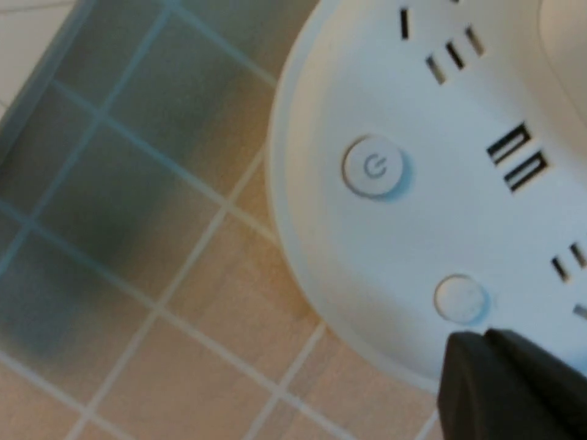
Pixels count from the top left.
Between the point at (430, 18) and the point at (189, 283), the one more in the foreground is the point at (430, 18).
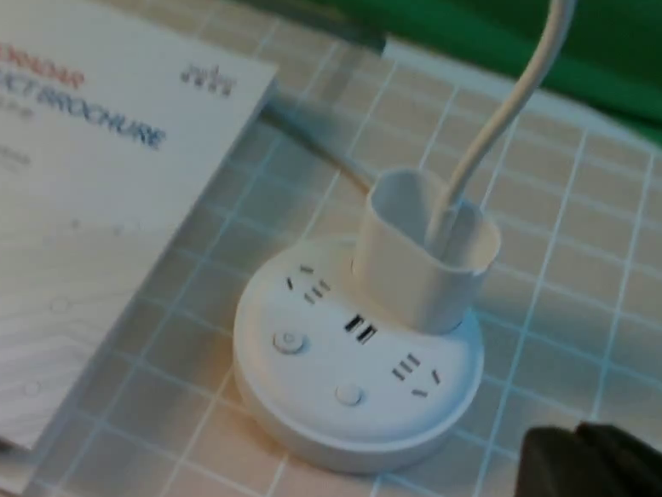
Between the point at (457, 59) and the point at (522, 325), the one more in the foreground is the point at (522, 325).
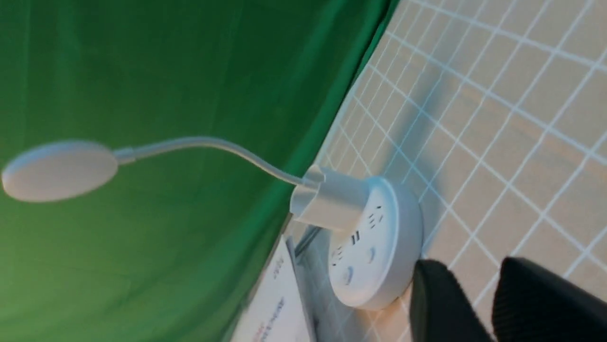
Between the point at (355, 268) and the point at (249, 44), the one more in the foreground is the point at (355, 268).
